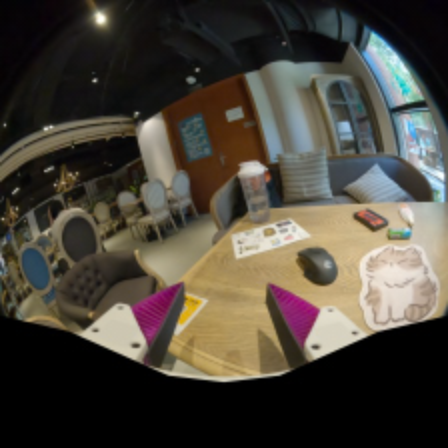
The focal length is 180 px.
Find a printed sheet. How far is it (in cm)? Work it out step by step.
Position in the image: (269, 239)
Edges: (232, 247), (300, 228)
Size in the image = √((300 − 232)² + (247 − 228)²) = 71 px
True size ≈ 22.0 cm
Depth = focal length × true size / size in the image = 180 × 22.0 / 71 = 55.8 cm
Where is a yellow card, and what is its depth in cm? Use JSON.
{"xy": [193, 307], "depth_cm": 32.7}
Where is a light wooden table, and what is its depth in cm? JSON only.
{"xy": [241, 291], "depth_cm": 34.2}
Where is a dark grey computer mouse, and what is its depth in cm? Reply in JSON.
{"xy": [319, 263], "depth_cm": 29.8}
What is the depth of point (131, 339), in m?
0.07
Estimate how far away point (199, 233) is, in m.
2.88
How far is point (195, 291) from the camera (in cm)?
37.6
